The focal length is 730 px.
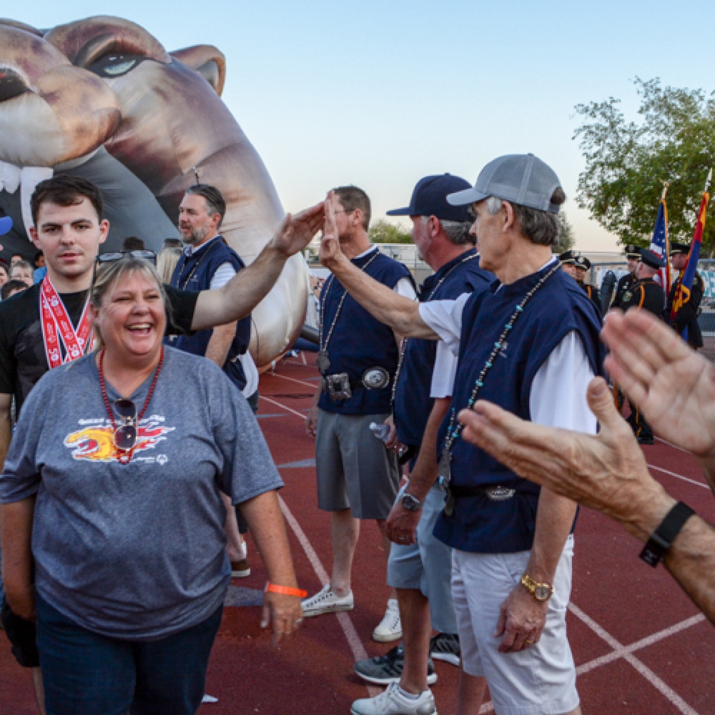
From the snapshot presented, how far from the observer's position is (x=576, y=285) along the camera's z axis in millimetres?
2287

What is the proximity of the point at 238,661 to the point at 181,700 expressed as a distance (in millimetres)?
1584

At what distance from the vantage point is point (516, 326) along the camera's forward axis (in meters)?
2.22

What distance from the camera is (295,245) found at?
2.70m

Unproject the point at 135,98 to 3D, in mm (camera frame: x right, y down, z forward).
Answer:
(-3676, -4288, 12070)

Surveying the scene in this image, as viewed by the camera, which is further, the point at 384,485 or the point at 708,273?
the point at 708,273

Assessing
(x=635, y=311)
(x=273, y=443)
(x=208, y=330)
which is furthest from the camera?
(x=273, y=443)

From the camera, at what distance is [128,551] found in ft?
6.47

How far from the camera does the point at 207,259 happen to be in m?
4.41

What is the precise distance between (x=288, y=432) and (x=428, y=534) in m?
6.61

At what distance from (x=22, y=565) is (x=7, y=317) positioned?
92 centimetres

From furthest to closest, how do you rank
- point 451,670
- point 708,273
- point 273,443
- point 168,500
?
point 708,273, point 273,443, point 451,670, point 168,500

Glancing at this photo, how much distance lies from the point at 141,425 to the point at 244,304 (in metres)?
0.79

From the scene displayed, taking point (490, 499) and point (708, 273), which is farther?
point (708, 273)

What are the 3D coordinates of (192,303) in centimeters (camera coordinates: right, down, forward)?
(-61, -20, 270)

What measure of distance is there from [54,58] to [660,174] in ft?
86.5

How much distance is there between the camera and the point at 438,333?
276 centimetres

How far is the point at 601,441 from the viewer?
4.17ft

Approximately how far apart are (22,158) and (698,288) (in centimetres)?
1047

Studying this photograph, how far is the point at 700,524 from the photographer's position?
4.14ft

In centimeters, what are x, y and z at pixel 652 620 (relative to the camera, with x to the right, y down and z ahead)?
(172, 153, 425)

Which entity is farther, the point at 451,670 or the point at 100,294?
the point at 451,670

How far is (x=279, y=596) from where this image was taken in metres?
2.14
